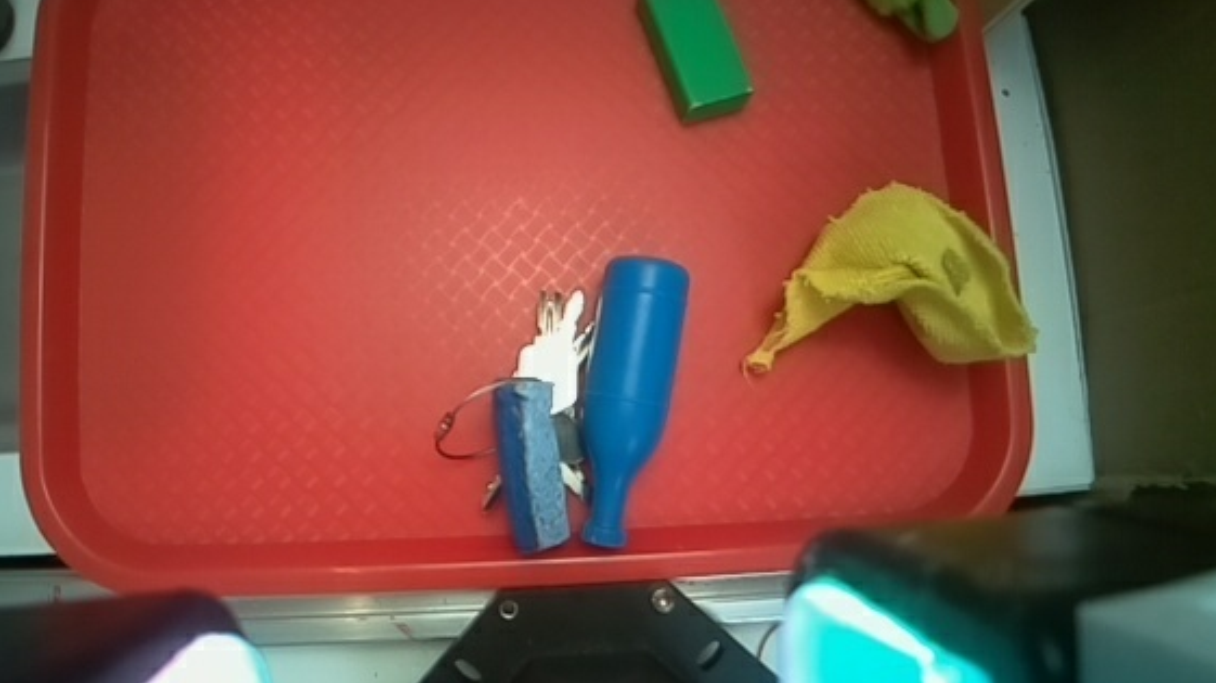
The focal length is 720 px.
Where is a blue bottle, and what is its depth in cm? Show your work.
Pixel: (642, 306)
Endpoints: (603, 544), (650, 260)
Span in the image = √((650 - 603)² + (544 - 260)²) = 288 px
Physical span ≈ 11.6 cm
Distance from the camera = focal length · physical span / span in the image = 720 · 11.6 / 288 = 29.0 cm
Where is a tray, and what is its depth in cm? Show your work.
Pixel: (343, 113)
Endpoints: (27, 250), (1003, 208)
Span in the image = √((1003 - 27)² + (250 - 208)²) = 977 px
Physical span ≈ 42.6 cm
Distance from the camera = focal length · physical span / span in the image = 720 · 42.6 / 977 = 31.4 cm
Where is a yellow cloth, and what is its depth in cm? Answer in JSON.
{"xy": [902, 248], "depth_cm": 28.9}
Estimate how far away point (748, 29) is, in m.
0.327
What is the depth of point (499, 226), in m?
0.316
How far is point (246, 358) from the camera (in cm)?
30.8
